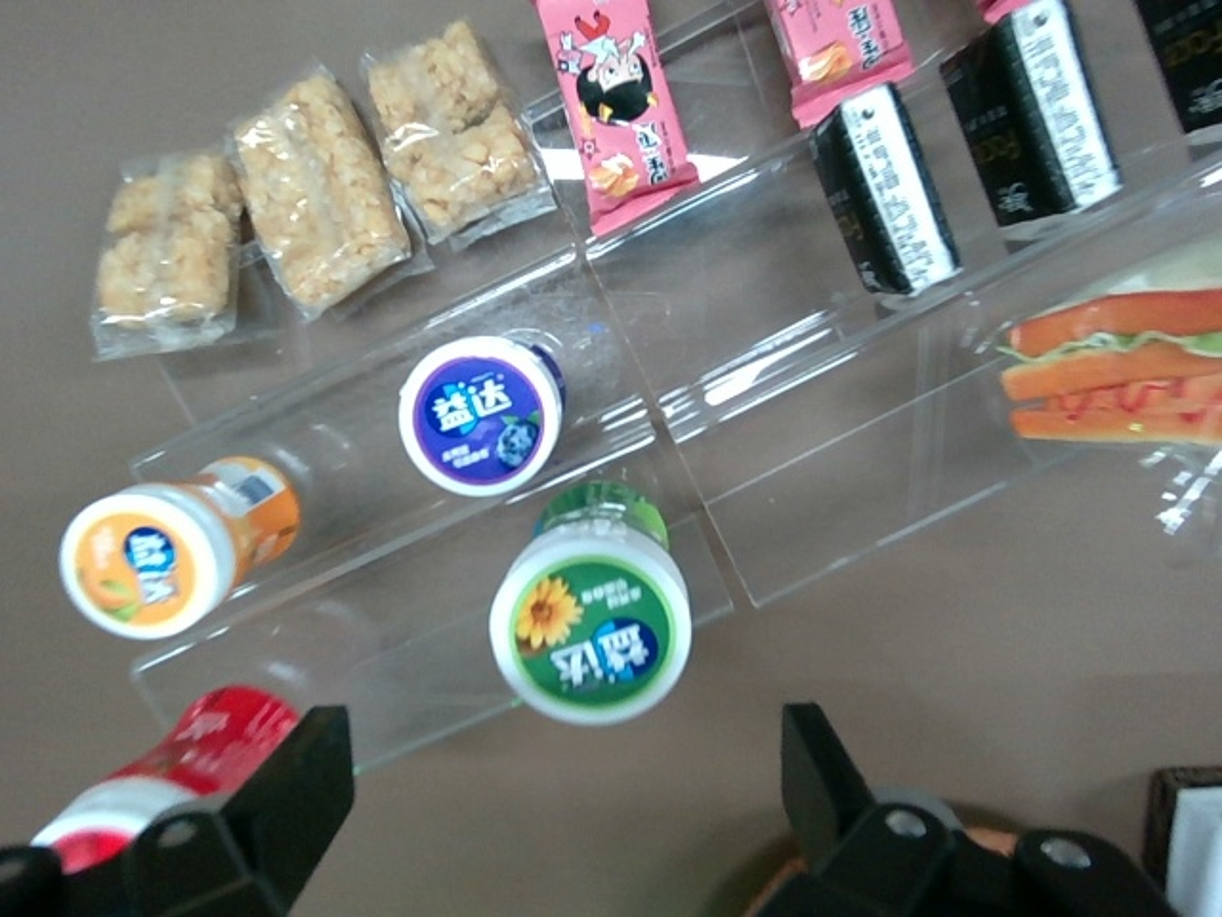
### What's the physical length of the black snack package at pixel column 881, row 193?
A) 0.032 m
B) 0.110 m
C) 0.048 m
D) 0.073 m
D

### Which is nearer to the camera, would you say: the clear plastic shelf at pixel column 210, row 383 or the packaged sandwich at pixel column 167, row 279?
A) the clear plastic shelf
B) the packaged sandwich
B

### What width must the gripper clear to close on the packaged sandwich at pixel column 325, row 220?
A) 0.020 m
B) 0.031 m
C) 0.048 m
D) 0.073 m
D

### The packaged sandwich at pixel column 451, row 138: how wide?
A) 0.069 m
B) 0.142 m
A

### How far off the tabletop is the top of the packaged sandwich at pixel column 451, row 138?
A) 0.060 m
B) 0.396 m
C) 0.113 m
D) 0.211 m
A

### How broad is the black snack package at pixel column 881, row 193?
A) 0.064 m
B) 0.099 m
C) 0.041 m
C

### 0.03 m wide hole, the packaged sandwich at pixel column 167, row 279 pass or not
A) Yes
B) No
B

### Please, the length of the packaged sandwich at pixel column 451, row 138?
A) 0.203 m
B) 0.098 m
B

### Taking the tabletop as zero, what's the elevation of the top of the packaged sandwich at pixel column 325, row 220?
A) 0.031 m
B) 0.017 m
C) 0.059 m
C

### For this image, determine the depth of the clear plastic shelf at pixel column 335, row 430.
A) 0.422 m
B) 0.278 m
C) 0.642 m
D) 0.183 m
A

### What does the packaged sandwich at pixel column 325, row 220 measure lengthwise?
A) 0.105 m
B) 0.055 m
A

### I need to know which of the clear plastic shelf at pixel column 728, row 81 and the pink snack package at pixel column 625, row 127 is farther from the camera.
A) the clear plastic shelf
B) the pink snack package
A

